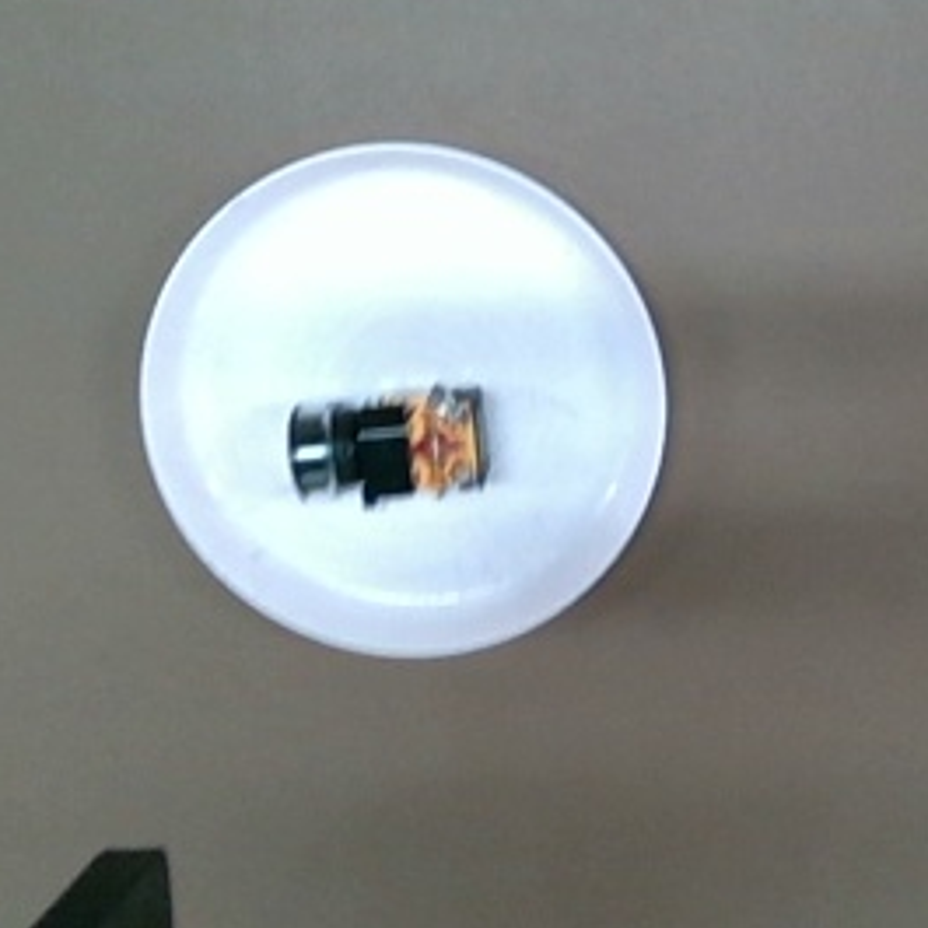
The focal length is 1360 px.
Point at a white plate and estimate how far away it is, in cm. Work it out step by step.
Position in the image: (376, 271)
Endpoints: (141, 400), (663, 400)
Span in the image = 663 - 141 = 522 px
True span ≈ 18.4 cm
Depth = focal length × true span / span in the image = 1360 × 18.4 / 522 = 47.9 cm
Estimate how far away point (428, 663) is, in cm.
51.6
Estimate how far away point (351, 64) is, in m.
0.471
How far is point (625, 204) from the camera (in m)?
0.483
